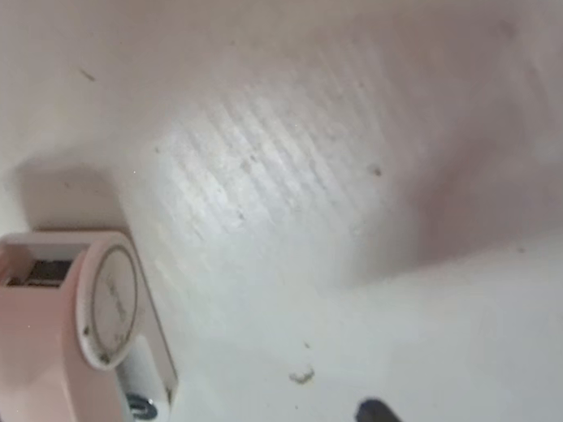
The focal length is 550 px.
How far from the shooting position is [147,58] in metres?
0.10

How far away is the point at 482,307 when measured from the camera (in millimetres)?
125

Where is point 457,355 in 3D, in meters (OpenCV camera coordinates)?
(0.037, 0.028, 0.134)

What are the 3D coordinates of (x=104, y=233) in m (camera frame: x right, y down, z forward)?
(-0.040, 0.005, 0.118)

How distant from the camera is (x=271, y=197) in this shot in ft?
0.38

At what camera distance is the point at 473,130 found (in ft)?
0.33

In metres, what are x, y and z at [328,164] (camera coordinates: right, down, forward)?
(0.008, -0.009, 0.108)

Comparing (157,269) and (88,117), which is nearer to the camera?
(88,117)

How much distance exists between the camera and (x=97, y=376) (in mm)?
116

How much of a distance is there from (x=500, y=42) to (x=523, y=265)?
0.04 m

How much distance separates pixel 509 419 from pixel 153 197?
3.71 inches

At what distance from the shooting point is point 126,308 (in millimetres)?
123

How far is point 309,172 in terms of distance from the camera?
0.360 feet

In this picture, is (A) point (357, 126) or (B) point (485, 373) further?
(B) point (485, 373)

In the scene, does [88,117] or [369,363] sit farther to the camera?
[369,363]

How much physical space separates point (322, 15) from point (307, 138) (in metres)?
0.02

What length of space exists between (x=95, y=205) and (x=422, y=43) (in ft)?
0.25

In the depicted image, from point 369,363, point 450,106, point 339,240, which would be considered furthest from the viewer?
point 369,363

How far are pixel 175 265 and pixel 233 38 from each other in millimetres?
56

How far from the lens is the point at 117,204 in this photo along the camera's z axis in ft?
0.40

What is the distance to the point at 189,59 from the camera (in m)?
0.10

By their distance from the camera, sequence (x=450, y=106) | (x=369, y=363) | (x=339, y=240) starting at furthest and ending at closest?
(x=369, y=363) > (x=339, y=240) > (x=450, y=106)
